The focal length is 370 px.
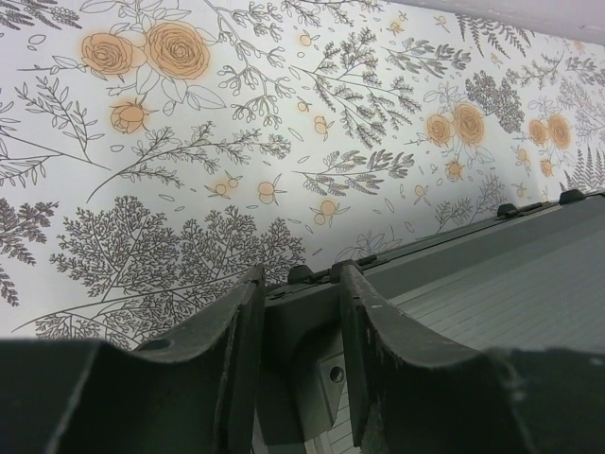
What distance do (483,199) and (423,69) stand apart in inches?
5.13

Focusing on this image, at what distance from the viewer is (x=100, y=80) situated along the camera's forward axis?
21.3 centimetres

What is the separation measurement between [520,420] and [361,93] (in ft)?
0.968

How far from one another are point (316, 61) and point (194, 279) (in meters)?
0.184

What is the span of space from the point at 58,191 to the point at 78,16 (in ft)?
0.344

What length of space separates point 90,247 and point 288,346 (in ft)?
0.426

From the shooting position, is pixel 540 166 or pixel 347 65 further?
pixel 540 166

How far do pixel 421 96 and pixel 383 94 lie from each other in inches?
1.67

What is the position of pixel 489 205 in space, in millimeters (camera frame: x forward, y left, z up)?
(343, -168, 21)

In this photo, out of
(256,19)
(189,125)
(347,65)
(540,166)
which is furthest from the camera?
(540,166)

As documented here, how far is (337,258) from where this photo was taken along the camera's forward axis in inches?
10.42

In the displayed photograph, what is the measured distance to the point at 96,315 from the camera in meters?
0.195

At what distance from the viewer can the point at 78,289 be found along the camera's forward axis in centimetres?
19.3

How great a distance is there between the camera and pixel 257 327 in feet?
0.368

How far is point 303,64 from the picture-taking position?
10.89 inches

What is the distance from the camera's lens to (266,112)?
25.7 centimetres

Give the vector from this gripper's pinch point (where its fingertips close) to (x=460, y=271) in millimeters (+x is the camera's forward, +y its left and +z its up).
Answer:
(36, -79, -2)

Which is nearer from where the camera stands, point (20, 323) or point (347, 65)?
point (20, 323)

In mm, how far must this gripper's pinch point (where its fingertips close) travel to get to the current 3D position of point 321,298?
14

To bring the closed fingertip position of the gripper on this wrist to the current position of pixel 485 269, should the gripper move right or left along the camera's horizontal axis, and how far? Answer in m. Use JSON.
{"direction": "right", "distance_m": 0.095}

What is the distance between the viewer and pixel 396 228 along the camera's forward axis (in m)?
0.292

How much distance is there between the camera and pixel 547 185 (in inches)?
15.28

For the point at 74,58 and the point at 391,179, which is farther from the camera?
the point at 391,179

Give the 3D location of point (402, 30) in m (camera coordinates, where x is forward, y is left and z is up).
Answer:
(0.328, -0.084, 0.176)

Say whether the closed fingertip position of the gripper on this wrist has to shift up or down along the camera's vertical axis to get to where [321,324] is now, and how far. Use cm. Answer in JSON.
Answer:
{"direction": "down", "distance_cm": 1.9}

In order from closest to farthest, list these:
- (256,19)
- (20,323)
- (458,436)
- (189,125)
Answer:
1. (458,436)
2. (20,323)
3. (189,125)
4. (256,19)

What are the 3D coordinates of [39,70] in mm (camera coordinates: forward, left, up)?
(200, 147, 86)
